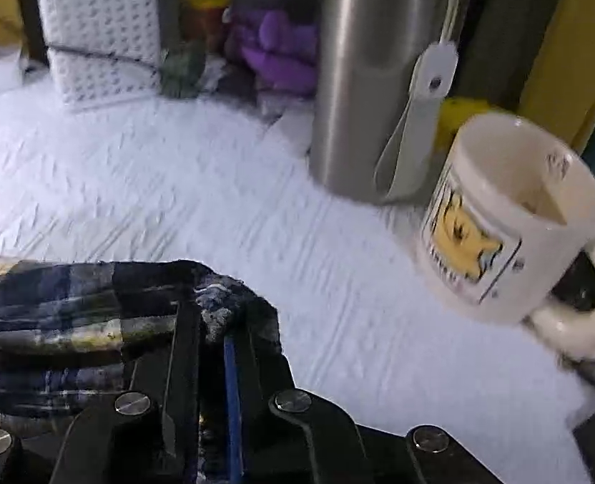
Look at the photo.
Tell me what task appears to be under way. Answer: The gripper seems to be grasping or moving the plaid cloth on the table.
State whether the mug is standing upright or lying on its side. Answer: The mug is standing upright.
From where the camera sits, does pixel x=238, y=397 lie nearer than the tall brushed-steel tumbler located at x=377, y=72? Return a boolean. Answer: True
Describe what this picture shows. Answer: A black gripper is at a dark plaid cloth on a white textured surface, with a cartoon-printed mug, a metal tumbler with a strap, a white perforated container and a purple object beyond it.
